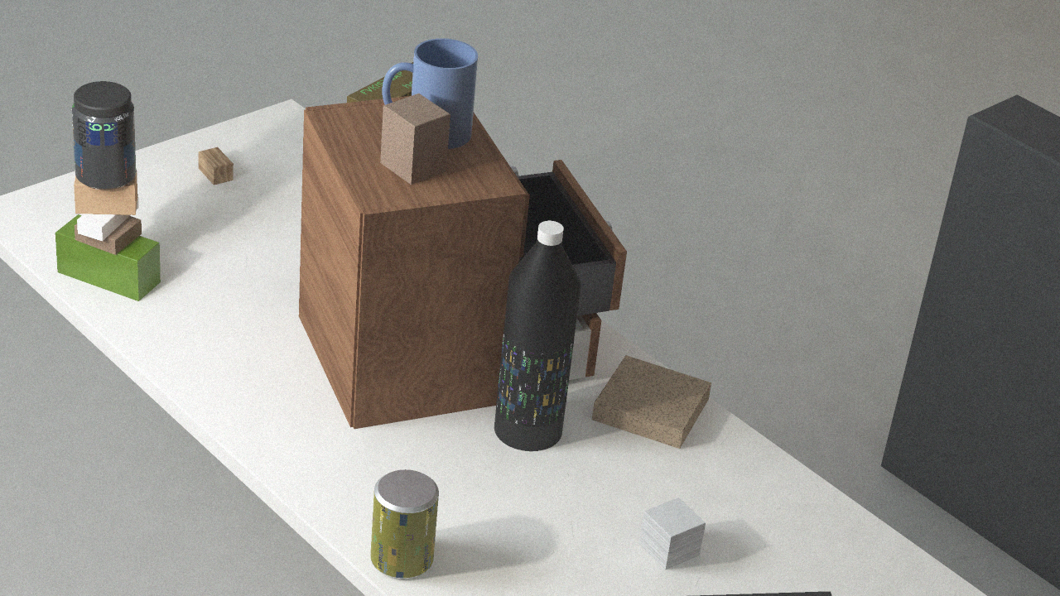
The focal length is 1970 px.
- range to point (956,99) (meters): 5.27
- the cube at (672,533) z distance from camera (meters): 2.32
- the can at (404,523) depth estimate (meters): 2.24
